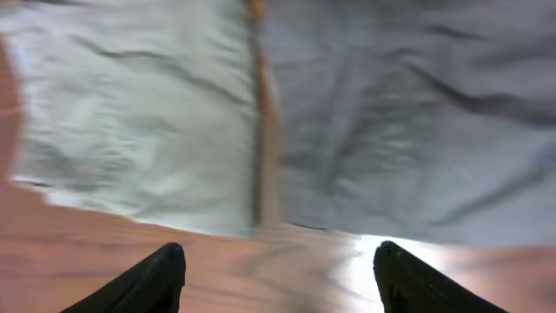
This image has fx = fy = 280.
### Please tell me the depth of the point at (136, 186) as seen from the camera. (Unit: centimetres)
30.5 cm

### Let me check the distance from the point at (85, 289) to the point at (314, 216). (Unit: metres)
0.387 m

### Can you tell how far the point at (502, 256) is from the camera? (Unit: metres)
0.257 m

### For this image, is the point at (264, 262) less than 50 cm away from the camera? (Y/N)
Y

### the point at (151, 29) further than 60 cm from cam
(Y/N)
N

